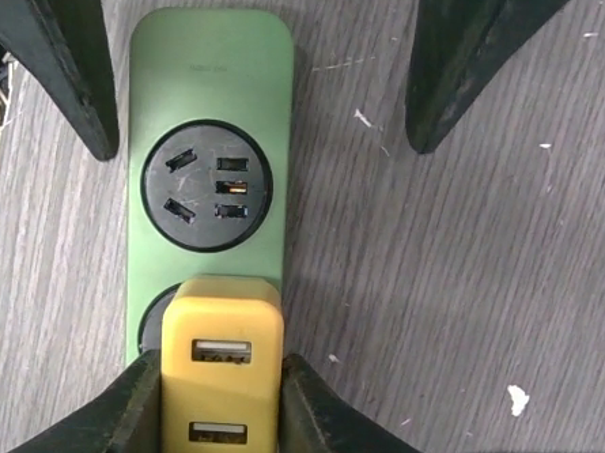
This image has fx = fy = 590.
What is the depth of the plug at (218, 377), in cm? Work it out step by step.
True span ~ 2.5 cm
Opposite edges: (160, 374), (278, 381)
Span in the image = sqrt((278 - 160)**2 + (381 - 374)**2) = 118 px
Depth = focal length * true span / span in the image = 590 * 2.5 / 118 = 12.5 cm
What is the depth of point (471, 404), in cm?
19.7
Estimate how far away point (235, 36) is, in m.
0.16
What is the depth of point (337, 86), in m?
0.18
